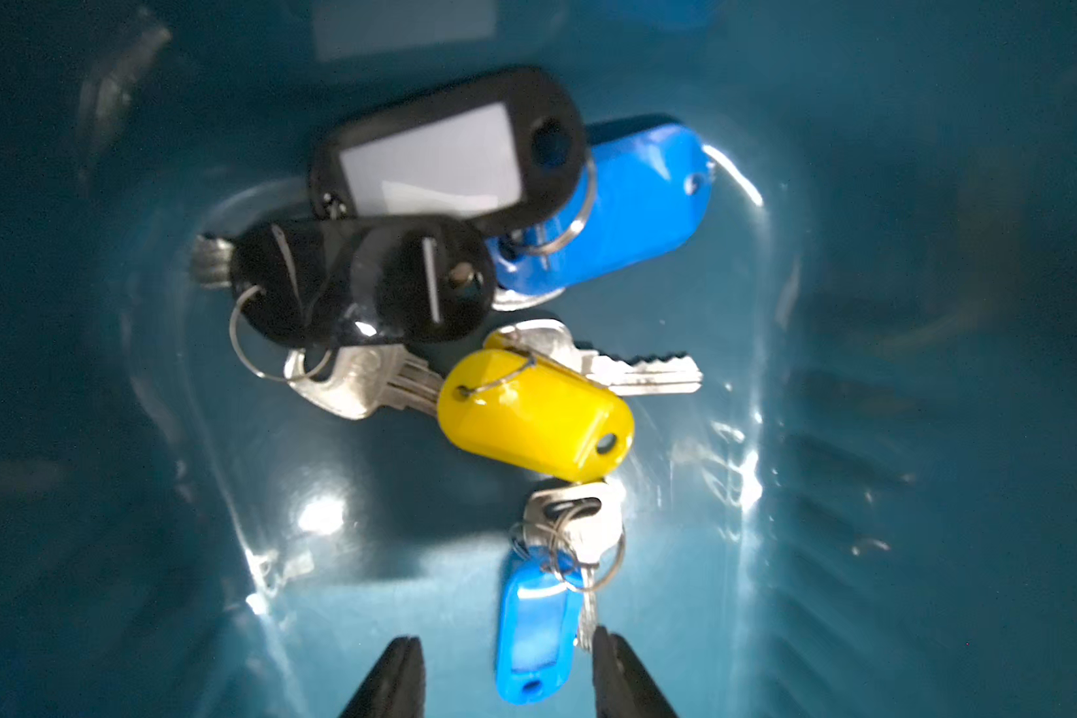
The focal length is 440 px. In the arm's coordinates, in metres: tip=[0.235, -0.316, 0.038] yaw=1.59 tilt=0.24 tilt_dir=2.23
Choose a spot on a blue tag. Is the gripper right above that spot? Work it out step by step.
Blue tag: at (542, 606)
Spot straight below the gripper: (498, 594)
Error right in the image ≈ 0.011 m
Error up in the image ≈ -0.004 m
Image right, in the arm's axes = (cos(yaw), sin(yaw)) = (cos(1.59), sin(1.59)) = (-0.019, 1.000)
Image up, in the arm's axes = (-sin(yaw), cos(yaw)) = (-1.000, -0.019)
Move = error right × image right + error up × image up = 0.011 × (-0.019, 1.000) + (-0.004) × (-1.000, -0.019) = (0.004, 0.011) m
New position = tip + move = (0.235, -0.316) + (0.004, 0.011) = (0.239, -0.305) m
Distance to move = √(0.004² + 0.011²) = 0.012 m
Lined up (within 0.02 m)? 0.012 < 0.02, so yes
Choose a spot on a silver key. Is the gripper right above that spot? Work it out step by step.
Silver key: at (646, 377)
Spot straight below the gripper: (498, 594)
Error right in the image ≈ 0.036 m
Error up in the image ≈ 0.051 m
Image right, in the arm's axes = (cos(yaw), sin(yaw)) = (cos(1.59), sin(1.59)) = (-0.019, 1.000)
Image up, in the arm's axes = (-sin(yaw), cos(yaw)) = (-1.000, -0.019)
Move = error right × image right + error up × image up = 0.036 × (-0.019, 1.000) + 0.051 × (-1.000, -0.019) = (-0.052, 0.035) m
New position = tip + move = (0.235, -0.316) + (-0.052, 0.035) = (0.183, -0.281) m
Distance to move = √((-0.052)² + 0.035²) = 0.063 m
Lined up (within 0.02 m)? 0.063 ≥ 0.02, so no
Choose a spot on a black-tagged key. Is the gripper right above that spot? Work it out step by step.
Black-tagged key: at (372, 282)
Spot straight below the gripper: (498, 594)
Error right in the image ≈ -0.023 m
Error up in the image ≈ 0.073 m
Image right, in the arm's axes = (cos(yaw), sin(yaw)) = (cos(1.59), sin(1.59)) = (-0.019, 1.000)
Image up, in the arm's axes = (-sin(yaw), cos(yaw)) = (-1.000, -0.019)
Move = error right × image right + error up × image up = -0.023 × (-0.019, 1.000) + 0.073 × (-1.000, -0.019) = (-0.073, -0.024) m
New position = tip + move = (0.235, -0.316) + (-0.073, -0.024) = (0.162, -0.340) m
Distance to move = √((-0.073)² + (-0.024)²) = 0.077 m
Lined up (within 0.02 m)? 0.077 ≥ 0.02, so no
